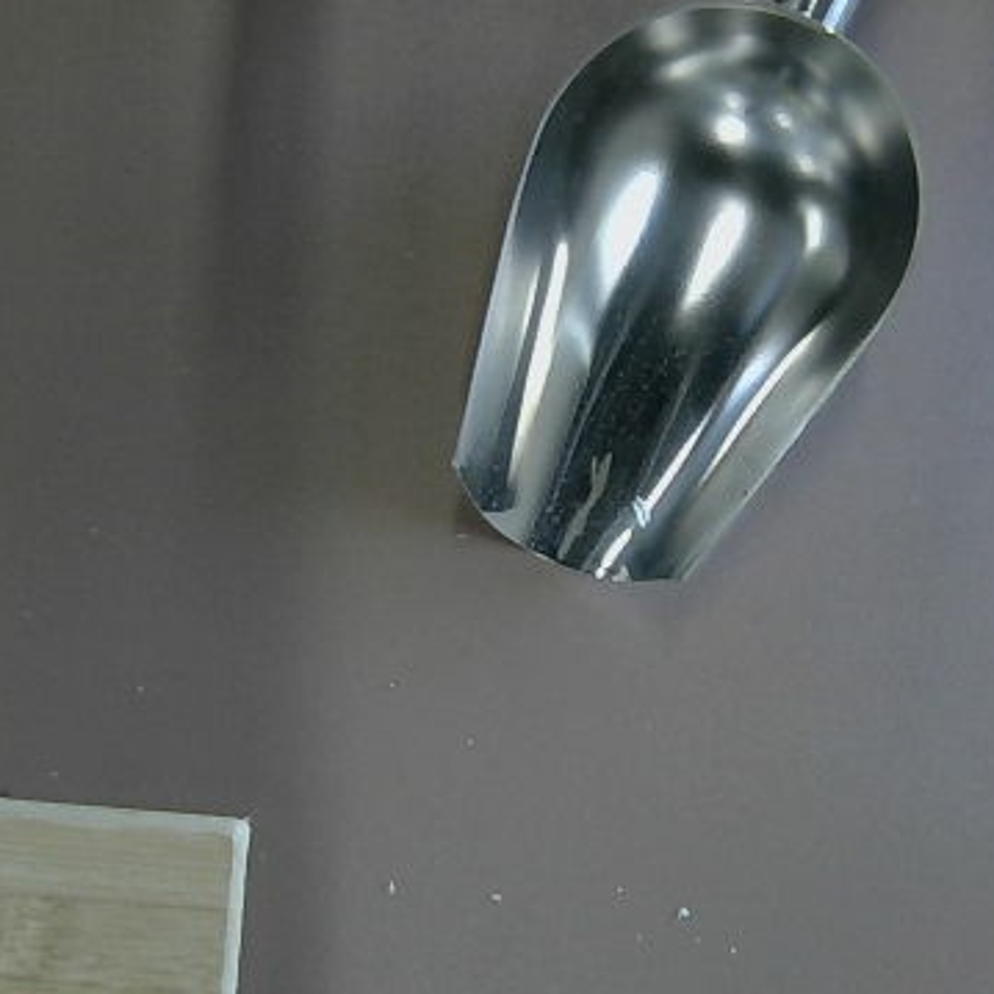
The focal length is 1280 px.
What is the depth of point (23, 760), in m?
0.345
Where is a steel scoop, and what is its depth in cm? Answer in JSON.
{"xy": [707, 242], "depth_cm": 32.8}
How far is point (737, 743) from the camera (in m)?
0.354
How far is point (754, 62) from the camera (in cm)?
31.1
